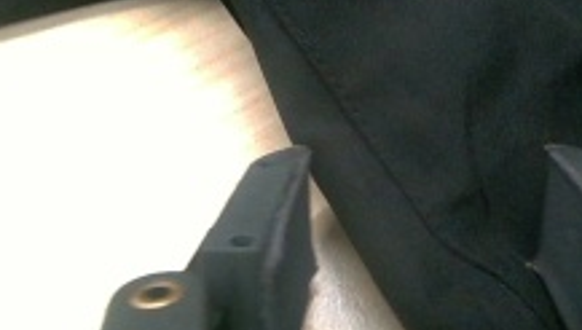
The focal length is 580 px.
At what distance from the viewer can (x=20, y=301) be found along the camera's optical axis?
0.12 metres

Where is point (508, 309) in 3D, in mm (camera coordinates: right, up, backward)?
(33, -22, -86)

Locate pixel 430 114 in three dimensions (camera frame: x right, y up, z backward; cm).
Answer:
(2.6, 0.9, -10.6)

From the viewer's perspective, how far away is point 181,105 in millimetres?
145

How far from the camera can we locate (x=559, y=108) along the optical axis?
113 mm

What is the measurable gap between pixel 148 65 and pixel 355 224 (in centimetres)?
7.6

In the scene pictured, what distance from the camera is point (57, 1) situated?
0.15 metres

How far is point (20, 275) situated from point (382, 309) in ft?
0.24

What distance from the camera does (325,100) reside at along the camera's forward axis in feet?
0.36

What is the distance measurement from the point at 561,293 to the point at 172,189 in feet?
0.28

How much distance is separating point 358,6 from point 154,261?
0.221ft

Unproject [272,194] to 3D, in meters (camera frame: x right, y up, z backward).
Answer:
(-0.002, -0.004, -0.084)

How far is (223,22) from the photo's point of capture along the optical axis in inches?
5.88

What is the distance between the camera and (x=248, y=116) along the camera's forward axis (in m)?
0.14

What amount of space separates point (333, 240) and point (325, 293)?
0.42 inches

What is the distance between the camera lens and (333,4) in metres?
0.12

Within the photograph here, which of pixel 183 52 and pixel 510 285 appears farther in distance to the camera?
pixel 183 52

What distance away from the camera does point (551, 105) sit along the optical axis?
0.368 feet

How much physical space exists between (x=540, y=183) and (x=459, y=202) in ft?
0.06

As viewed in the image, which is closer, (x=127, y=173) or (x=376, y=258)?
(x=376, y=258)

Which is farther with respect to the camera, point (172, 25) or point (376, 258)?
point (172, 25)
